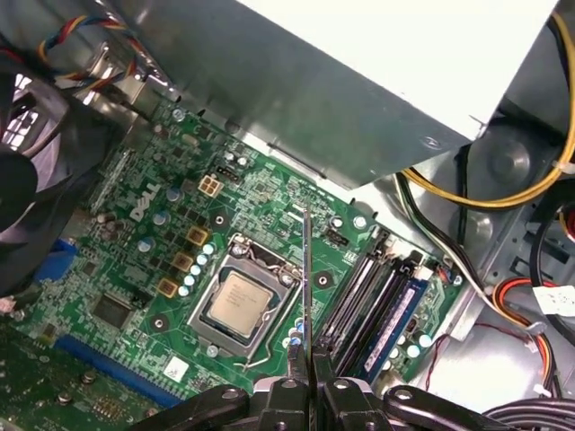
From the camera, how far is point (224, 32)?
0.348 ft

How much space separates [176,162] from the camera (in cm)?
22.4

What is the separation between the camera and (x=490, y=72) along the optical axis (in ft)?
0.274

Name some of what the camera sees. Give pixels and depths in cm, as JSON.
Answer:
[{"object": "motherboard", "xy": [126, 268], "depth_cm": 22.3}, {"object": "bare processor", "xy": [234, 303], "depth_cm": 21.8}, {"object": "seated stick", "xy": [395, 321], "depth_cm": 20.4}]

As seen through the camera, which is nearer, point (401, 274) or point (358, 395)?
point (358, 395)

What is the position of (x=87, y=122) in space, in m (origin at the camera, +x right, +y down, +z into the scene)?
(-0.086, -0.042, 0.152)

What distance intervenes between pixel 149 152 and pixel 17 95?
3.30 inches

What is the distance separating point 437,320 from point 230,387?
0.171 m

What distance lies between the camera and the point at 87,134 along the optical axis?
156 mm

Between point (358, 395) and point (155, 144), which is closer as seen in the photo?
point (358, 395)

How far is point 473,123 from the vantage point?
0.276ft

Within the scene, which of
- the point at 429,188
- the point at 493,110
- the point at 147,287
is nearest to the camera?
the point at 493,110

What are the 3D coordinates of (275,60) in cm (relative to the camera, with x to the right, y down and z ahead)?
(-0.3, -4.7, 10.4)

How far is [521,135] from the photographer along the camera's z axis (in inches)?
9.46

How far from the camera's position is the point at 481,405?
0.245 metres

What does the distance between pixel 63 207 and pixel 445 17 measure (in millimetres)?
174

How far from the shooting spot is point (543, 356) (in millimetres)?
201

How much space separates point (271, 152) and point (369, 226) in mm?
80
